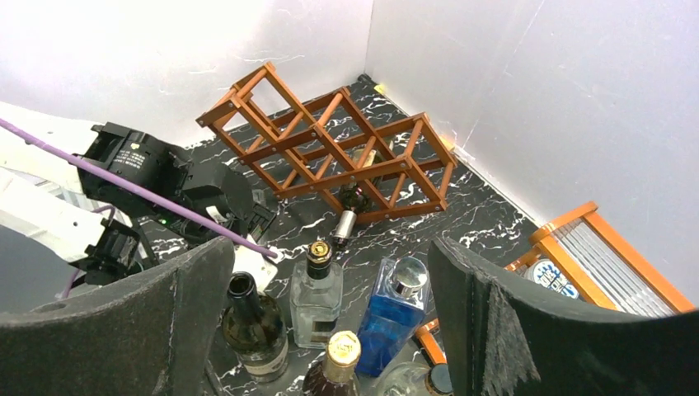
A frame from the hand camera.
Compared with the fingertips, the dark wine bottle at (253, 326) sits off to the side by 9.6 centimeters left.
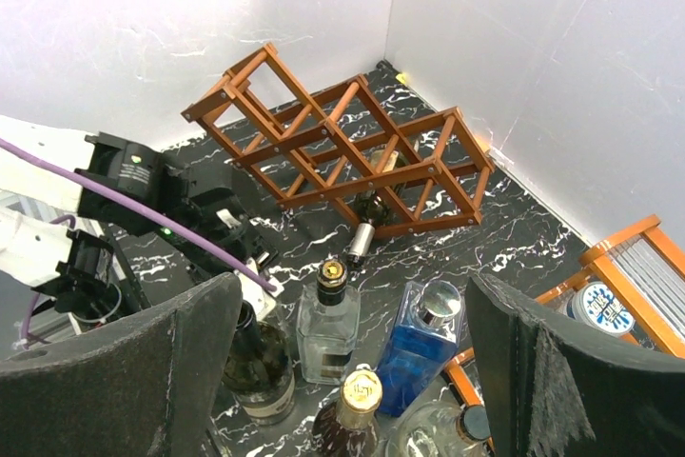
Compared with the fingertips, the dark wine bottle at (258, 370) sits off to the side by 10.5 centimeters left.
